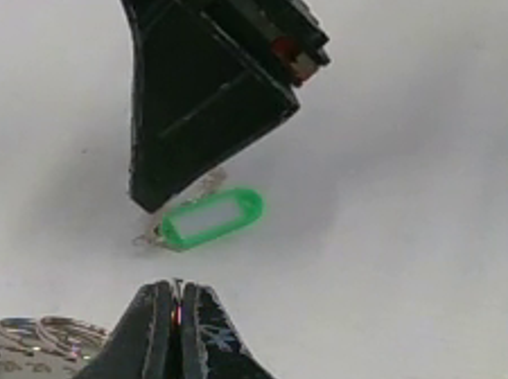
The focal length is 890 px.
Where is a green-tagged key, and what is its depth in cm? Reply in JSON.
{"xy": [222, 213], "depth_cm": 39.3}
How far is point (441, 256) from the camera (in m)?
0.362
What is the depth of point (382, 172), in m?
0.401
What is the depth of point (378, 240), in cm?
37.3
